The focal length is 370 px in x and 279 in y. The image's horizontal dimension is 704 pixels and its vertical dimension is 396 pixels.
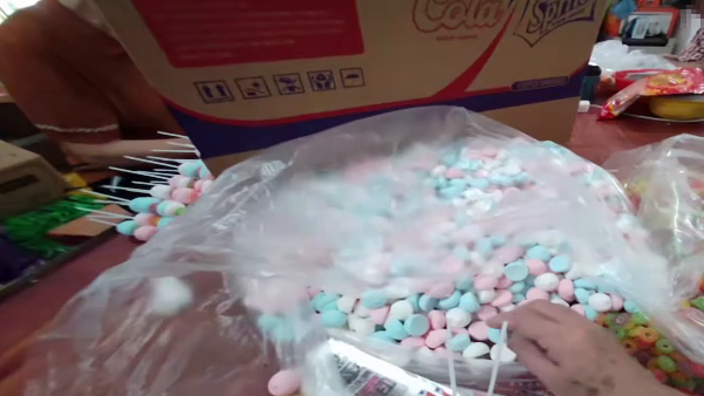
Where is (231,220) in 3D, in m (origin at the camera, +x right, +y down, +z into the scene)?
(-0.096, 0.028, 0.379)

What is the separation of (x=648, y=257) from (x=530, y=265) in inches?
5.25

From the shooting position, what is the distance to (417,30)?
52.8 cm

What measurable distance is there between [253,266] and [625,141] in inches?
34.93

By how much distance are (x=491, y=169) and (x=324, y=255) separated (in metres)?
0.28

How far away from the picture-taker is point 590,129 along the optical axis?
878 millimetres

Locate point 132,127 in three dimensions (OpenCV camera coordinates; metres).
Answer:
(-0.435, -0.193, 1.041)

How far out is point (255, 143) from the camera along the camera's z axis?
1.890 ft

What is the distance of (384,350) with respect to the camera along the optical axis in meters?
0.34

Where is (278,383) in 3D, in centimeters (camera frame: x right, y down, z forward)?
(-6.0, 21.2, 34.4)

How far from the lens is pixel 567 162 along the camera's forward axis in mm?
504

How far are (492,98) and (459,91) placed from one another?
0.252 ft

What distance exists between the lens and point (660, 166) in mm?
344

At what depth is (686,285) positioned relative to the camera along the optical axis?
24.8cm

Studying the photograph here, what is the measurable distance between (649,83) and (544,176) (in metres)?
0.77

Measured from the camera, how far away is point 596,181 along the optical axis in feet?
1.50

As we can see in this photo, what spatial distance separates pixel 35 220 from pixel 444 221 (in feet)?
6.34

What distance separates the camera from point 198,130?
22.13 inches
